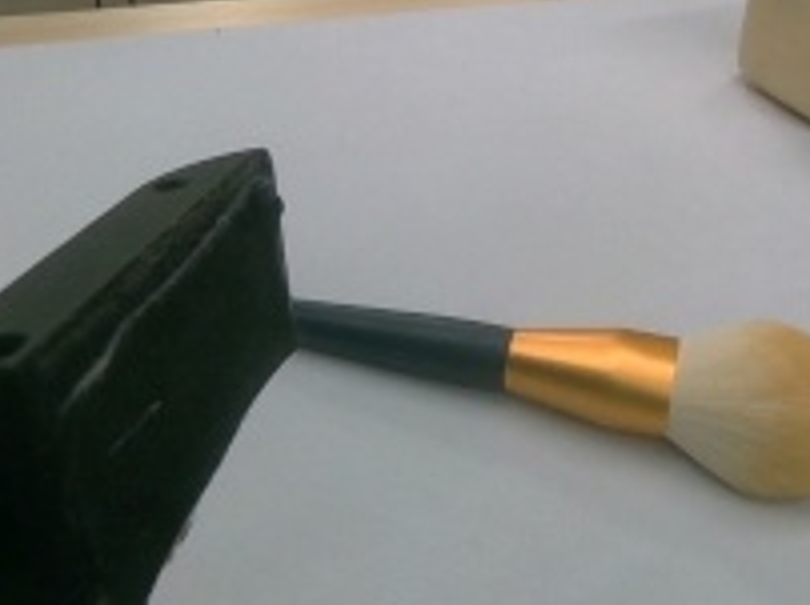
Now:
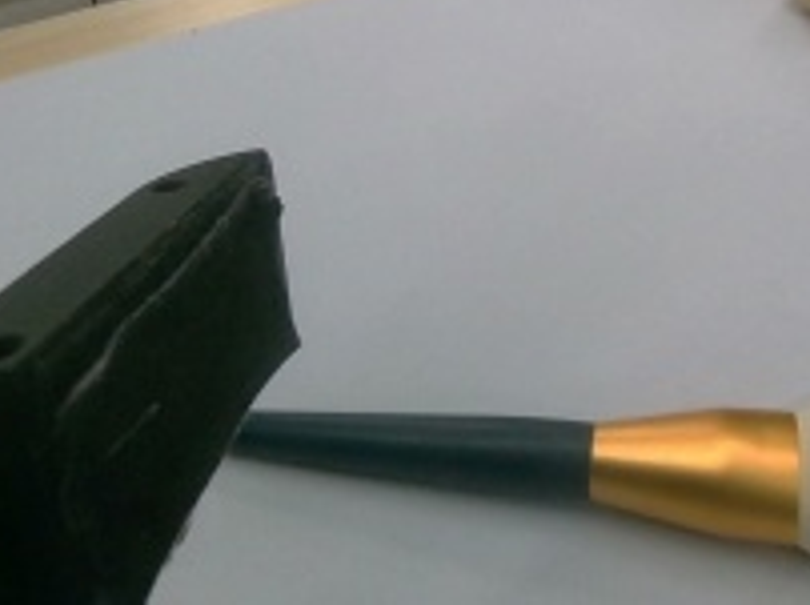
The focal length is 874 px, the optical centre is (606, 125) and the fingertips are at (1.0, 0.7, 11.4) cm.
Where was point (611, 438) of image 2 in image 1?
[527, 340]
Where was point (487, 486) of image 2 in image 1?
[421, 368]
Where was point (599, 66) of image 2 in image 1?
[565, 101]
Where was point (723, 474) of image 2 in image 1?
[612, 372]
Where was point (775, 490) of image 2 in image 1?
[653, 388]
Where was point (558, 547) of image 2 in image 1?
[476, 427]
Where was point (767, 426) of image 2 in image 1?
[655, 344]
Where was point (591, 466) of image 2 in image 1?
[507, 358]
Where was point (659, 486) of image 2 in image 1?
[560, 379]
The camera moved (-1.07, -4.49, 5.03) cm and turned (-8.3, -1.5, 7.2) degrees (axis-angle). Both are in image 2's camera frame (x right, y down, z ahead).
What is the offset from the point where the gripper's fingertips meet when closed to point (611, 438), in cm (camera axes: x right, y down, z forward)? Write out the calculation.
In image 1: (527, 340)
Lens distortion: small
Without the rotation = (527, 340) rotated by (8.3, 1.5, -7.2) degrees = (571, 216)
Parallax in y = 216 - 438 = -222 px
Pixels from centre = 216 - 125 = 91 px
Depth = (focal length * move down - pixels from centre * move ahead) / parallax = (874 * (-4.49) - 91 * 5.03) / (-222) = (-3924.26 - 457.73) / (-222) = -4381.99 / (-222) = 19.7 cm
Right of the camera = (x - centre x) * depth / focal length = (611 - 606) * 19.7 / 874 = 0.1 cm
Down from the camera = (y - centre y) * depth / focal length = (438 - 125) * 19.7 / 874 = 7.1 cm
Offset = (right, down, depth) - fingertips = (0.1, 7.1, 19.7) - (1.0, 0.7, 11.4) = (-0.9, 6.4, 8.3) cm
Between the fingers? no
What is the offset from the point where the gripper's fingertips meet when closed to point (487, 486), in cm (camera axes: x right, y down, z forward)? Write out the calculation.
In image 1: (421, 368)
Lens distortion: small
Without the rotation = (421, 368) rotated by (8.3, 1.5, -7.2) degrees = (473, 254)
Parallax in y = 254 - 486 = -232 px
Pixels from centre = 254 - 125 = 129 px
Depth = (focal length * move down - pixels from centre * move ahead) / parallax = (874 * (-4.49) - 129 * 5.03) / (-232) = (-3924.26 - 648.87) / (-232) = -4573.13 / (-232) = 19.7 cm
Right of the camera = (x - centre x) * depth / focal length = (487 - 606) * 19.7 / 874 = -2.7 cm
Down from the camera = (y - centre y) * depth / focal length = (486 - 125) * 19.7 / 874 = 8.1 cm
Offset = (right, down, depth) - fingertips = (-2.7, 8.1, 19.7) - (1.0, 0.7, 11.4) = (-3.7, 7.4, 8.3) cm
Between the fingers? no
